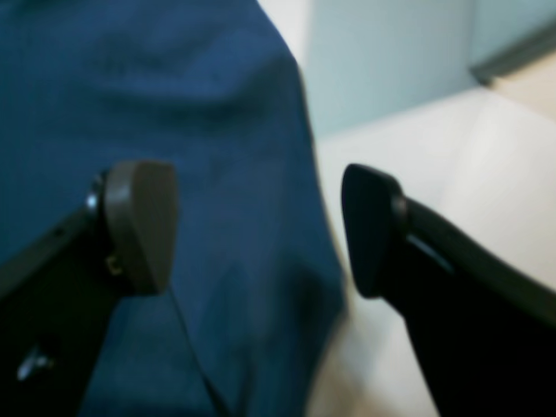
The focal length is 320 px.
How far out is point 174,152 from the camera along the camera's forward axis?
18.6 cm

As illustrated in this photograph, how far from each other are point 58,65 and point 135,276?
16.1 cm

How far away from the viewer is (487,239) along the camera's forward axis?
23.5 centimetres

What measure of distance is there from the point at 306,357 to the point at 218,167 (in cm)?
12.9

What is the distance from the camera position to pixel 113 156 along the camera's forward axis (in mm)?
179

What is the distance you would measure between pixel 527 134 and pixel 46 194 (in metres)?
0.331

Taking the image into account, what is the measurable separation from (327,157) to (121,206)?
0.518ft

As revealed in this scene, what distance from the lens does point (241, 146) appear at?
0.197 m

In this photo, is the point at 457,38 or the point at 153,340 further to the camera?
the point at 457,38

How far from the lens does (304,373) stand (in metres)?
0.197

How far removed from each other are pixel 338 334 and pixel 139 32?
0.221 m

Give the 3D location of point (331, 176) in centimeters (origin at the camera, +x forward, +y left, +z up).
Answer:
(21.0, -3.4, 2.1)

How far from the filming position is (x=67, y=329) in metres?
0.064

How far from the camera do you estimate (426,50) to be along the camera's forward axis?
232mm

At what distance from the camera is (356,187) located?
0.100m

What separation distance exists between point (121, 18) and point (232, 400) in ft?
0.768

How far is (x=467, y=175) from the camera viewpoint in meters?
0.234

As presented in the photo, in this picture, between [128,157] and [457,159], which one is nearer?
[128,157]

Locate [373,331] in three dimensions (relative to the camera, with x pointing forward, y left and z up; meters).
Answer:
(0.210, -0.062, -0.080)

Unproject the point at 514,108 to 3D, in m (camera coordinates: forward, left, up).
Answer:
(0.249, -0.178, 0.075)

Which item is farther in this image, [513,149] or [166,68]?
[513,149]
